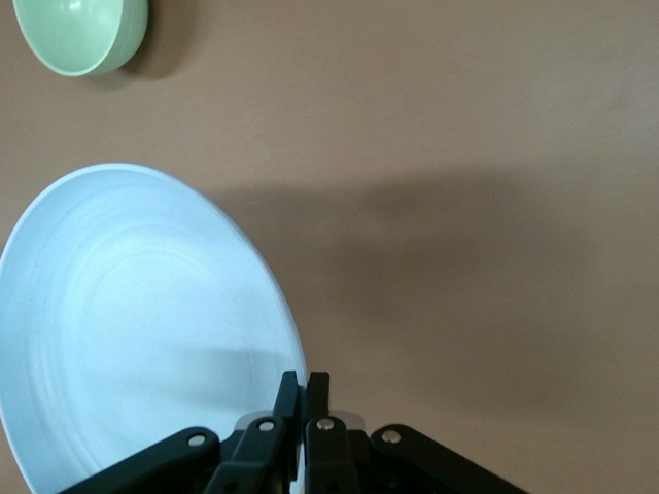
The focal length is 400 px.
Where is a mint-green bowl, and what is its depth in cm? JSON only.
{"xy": [78, 31], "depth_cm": 38.8}
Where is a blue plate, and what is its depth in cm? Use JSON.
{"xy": [134, 319], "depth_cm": 20.0}
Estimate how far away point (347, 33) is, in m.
0.314
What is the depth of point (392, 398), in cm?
37.2
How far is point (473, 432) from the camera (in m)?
0.349
